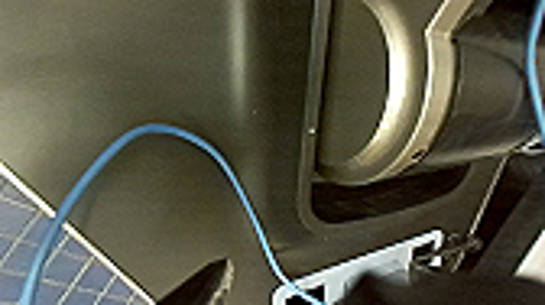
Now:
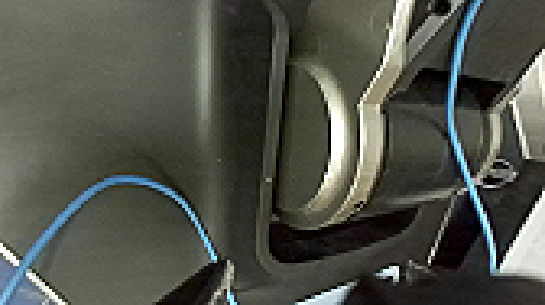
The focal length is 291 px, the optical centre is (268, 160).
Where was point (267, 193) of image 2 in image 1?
[309, 145]
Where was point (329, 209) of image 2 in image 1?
[382, 161]
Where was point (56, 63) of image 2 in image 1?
out of view
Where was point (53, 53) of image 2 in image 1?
out of view
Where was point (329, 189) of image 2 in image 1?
[386, 134]
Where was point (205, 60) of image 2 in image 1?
out of view
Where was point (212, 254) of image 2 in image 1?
[251, 214]
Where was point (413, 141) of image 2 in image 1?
[487, 76]
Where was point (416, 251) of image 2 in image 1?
[462, 215]
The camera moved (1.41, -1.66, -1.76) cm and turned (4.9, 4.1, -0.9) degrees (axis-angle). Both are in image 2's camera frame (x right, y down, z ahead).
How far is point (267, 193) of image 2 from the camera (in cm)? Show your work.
In image 1: (309, 145)
Lens distortion: small
With the camera's turn undone = (309, 145) rotated by (-4.9, -4.1, 0.9) degrees = (288, 170)
Disparity in y = 170 - 193 = -23 px
Pixels from centre = 170 - 160 = 10 px
Depth = (focal length × move down - pixels from centre × move ahead) / disparity = (291 × (-1.66) - 10 × (-1.76)) / (-23) = (-483.06 - (-17.6)) / (-23) = -465.46 / (-23) = 20.2 cm
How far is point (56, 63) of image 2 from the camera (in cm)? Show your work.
In image 1: out of view, so can't triangulate
Depth by eye ≈ 15.8 cm
